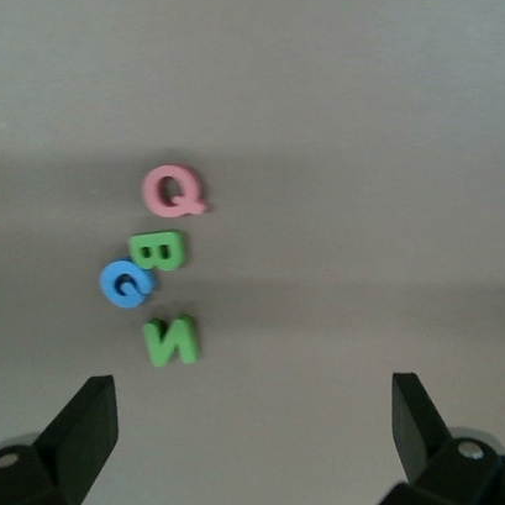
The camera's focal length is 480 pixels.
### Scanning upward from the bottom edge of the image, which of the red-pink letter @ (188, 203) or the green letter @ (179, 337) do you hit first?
the green letter

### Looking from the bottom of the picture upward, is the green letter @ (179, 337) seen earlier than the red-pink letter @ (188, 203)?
yes

